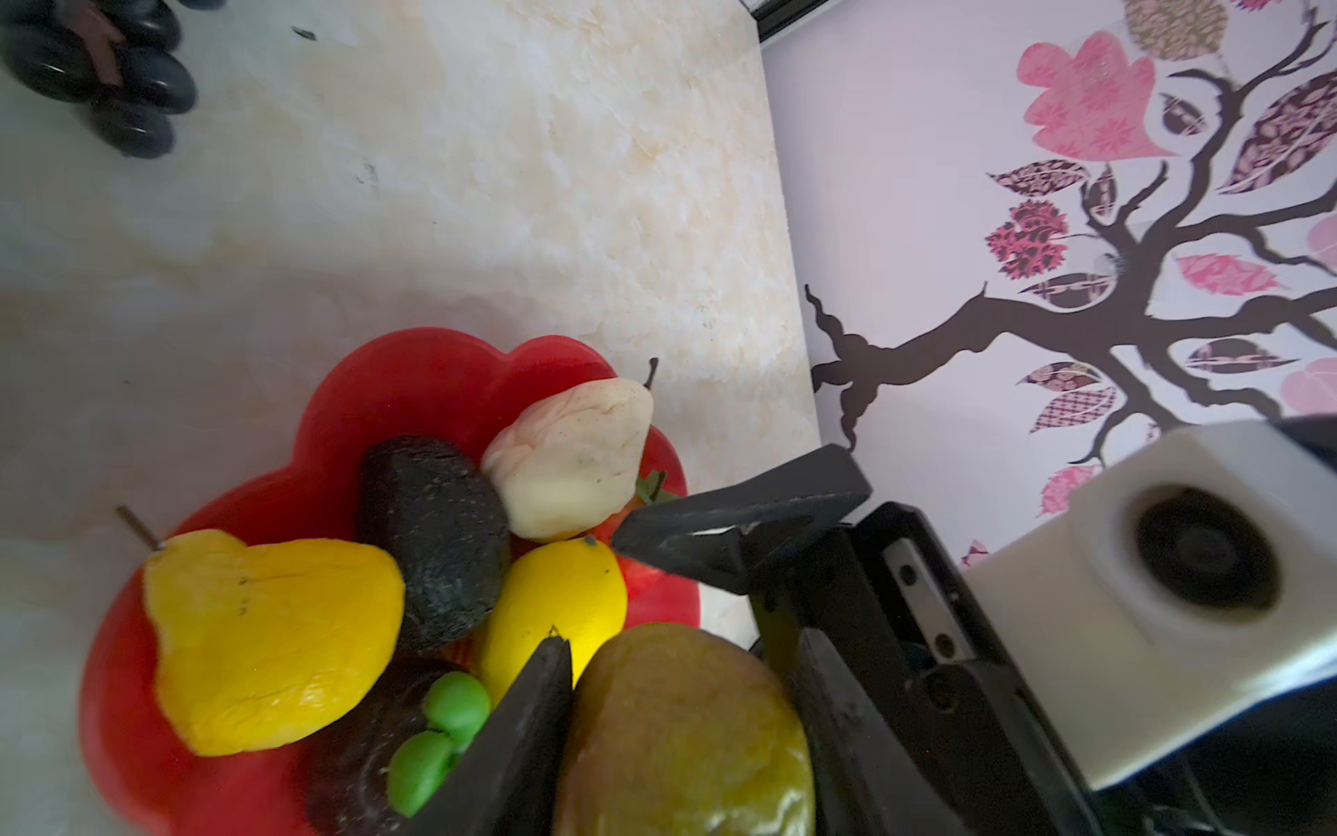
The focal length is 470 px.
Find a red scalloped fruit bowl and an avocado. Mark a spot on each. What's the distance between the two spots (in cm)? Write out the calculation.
Red scalloped fruit bowl: at (425, 381), depth ≈ 19.1 cm
Avocado: at (429, 509), depth ≈ 17.5 cm
Difference in the image plane ≈ 4.7 cm
Depth difference = 19.1 − 17.5 = 1.6 cm
Total distance = √(difference in the image plane² + depth difference²) = √(4.7² + 1.6²) = 5.0 cm
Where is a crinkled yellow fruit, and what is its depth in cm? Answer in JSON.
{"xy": [276, 622], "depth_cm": 12.3}
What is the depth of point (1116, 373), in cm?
52.8
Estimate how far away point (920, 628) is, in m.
0.14
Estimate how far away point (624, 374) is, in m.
0.35
